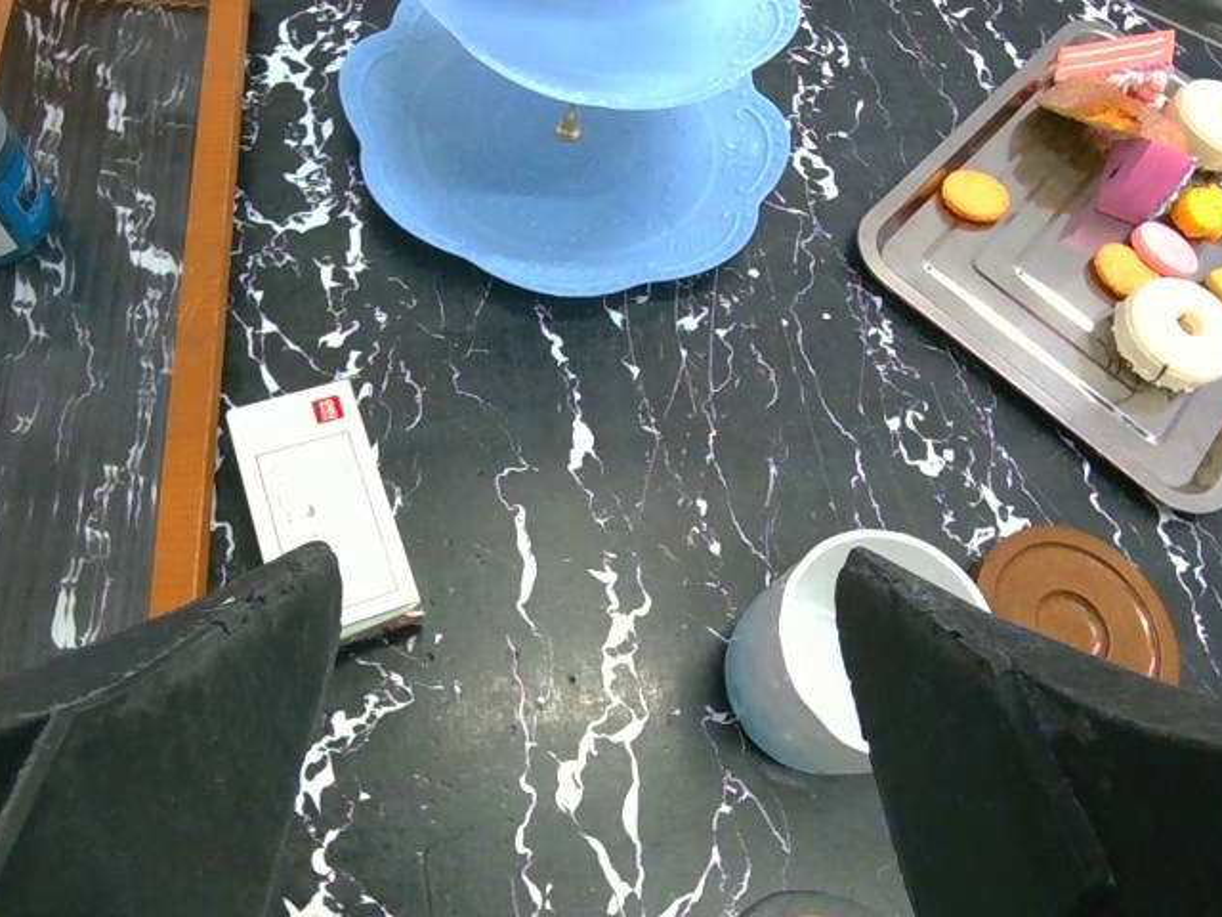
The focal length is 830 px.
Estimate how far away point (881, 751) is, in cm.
12.7
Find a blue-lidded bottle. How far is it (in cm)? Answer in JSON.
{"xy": [4, 224], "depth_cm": 37.4}
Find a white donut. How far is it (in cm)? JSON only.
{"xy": [1173, 325], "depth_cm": 47.2}
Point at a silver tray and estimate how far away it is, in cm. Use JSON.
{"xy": [999, 281], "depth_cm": 50.7}
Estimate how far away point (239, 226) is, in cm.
44.1
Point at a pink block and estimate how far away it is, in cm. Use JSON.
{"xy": [1146, 172], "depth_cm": 52.0}
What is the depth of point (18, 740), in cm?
6.5
